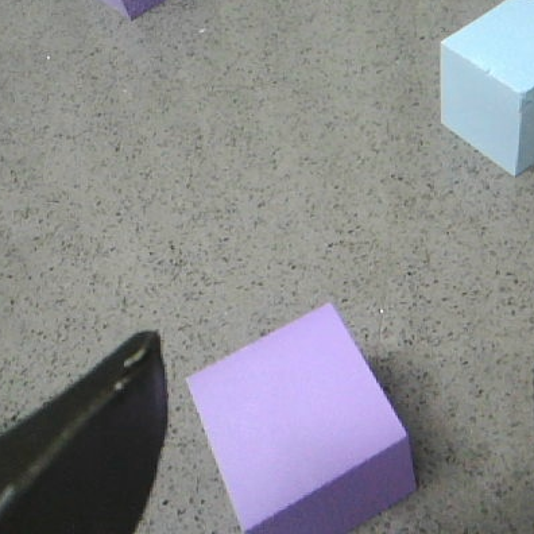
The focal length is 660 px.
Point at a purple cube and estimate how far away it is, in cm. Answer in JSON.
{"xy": [308, 438], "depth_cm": 22.7}
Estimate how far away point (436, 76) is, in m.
0.42
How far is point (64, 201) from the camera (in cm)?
39.4
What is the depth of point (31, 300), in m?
0.35
